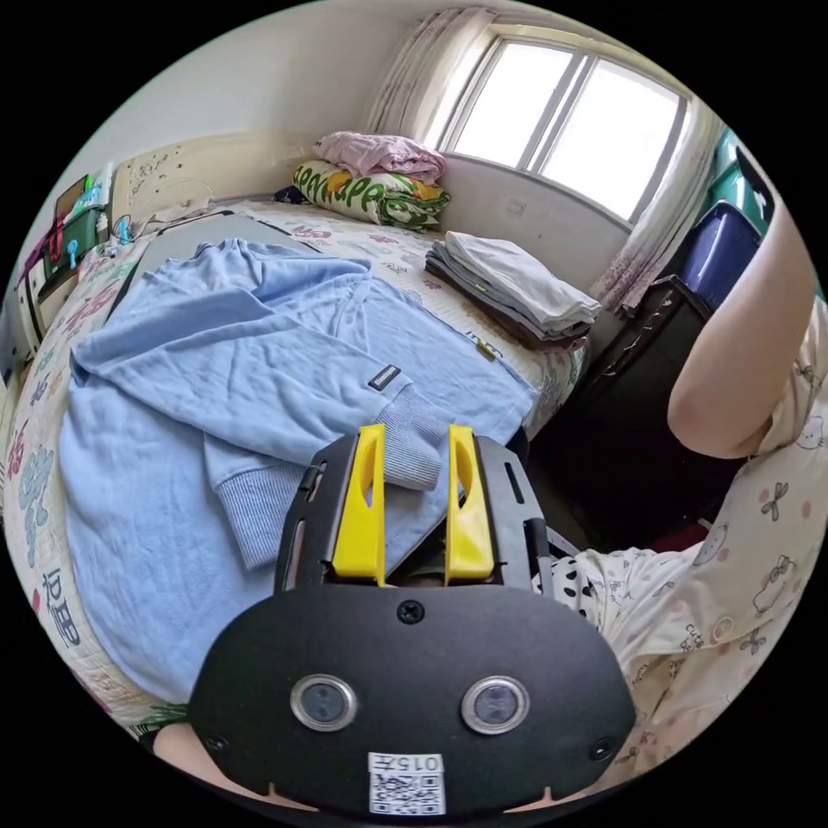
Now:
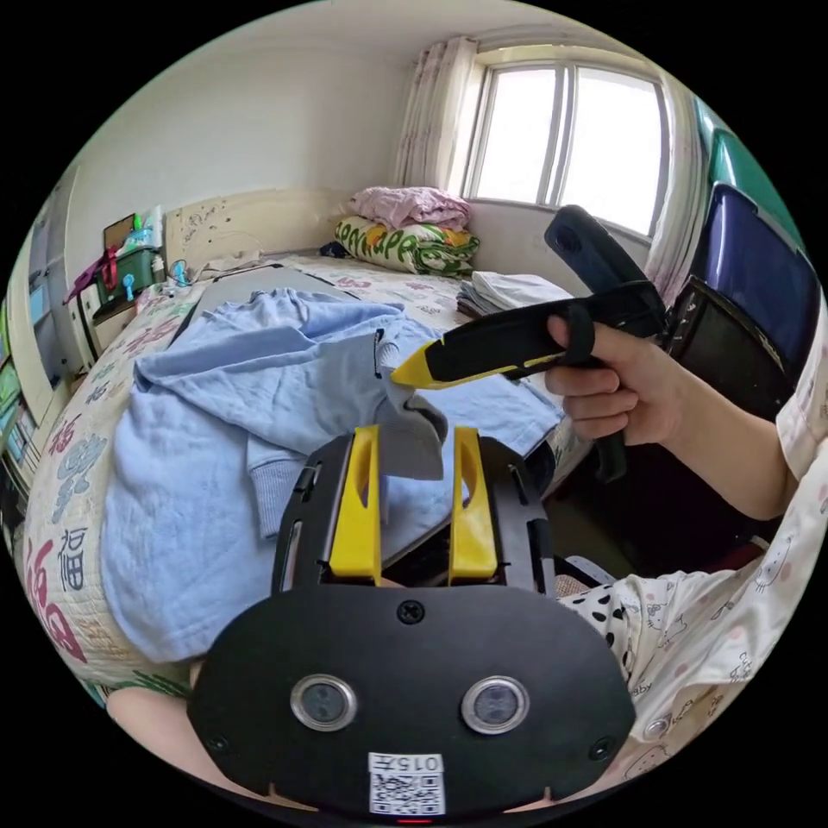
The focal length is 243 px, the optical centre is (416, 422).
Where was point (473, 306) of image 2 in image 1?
[444, 268]
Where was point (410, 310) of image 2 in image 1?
[377, 268]
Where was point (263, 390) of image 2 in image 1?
[215, 373]
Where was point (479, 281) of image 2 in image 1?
[452, 242]
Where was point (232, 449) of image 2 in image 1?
[187, 456]
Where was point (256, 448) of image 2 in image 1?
[216, 453]
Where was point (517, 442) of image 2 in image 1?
[498, 430]
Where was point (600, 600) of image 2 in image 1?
[568, 575]
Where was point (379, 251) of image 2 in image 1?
[341, 198]
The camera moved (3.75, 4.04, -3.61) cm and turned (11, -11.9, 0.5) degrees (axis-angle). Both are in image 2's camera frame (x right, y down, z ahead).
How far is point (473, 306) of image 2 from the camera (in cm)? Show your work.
In image 1: (444, 268)
Lens distortion: too large to triangulate
Depth by eye ≈ 77.2 cm
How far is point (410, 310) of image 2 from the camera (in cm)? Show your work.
In image 1: (377, 268)
Lens distortion: too large to triangulate
Depth by eye ≈ 76.8 cm
